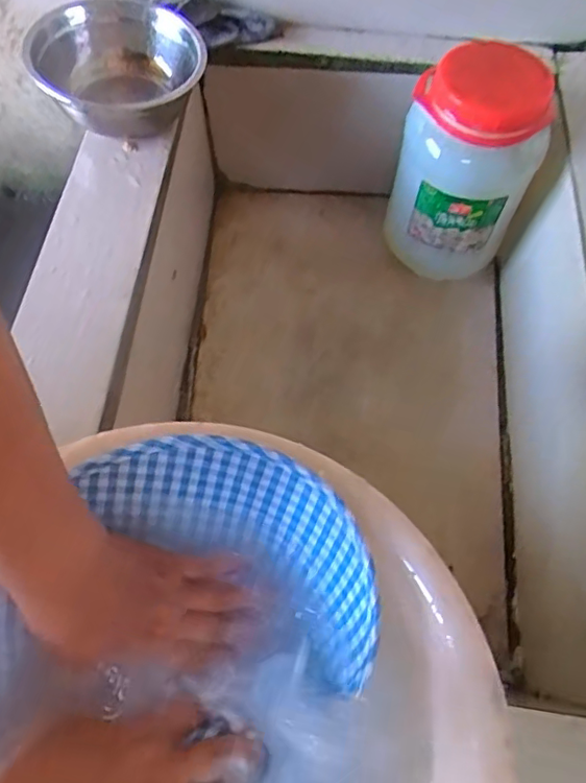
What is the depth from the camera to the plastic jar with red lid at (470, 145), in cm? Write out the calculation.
Edge pixels: (498, 41), (438, 281)
Real span across the line of sight ≈ 32.9 cm
Span in the image = √((498 - 438)² + (281 - 41)²) = 247 px
Focal length ≈ 580 px
Distance = focal length × real span / span in the image = 580 × 32.9 / 247 = 77.3 cm
